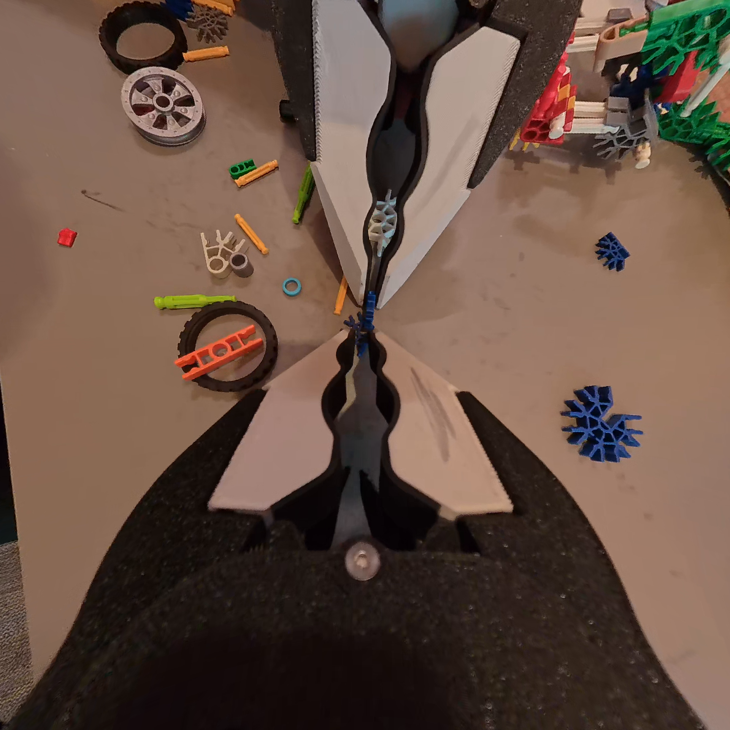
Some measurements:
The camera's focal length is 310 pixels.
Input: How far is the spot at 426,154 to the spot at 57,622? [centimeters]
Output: 23.6 centimeters
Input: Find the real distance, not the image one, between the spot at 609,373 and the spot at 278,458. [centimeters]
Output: 17.6 centimeters
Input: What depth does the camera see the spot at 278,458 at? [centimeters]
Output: 7.4 centimeters
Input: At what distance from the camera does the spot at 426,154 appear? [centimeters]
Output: 11.2 centimeters
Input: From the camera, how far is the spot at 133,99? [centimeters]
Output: 16.1 centimeters
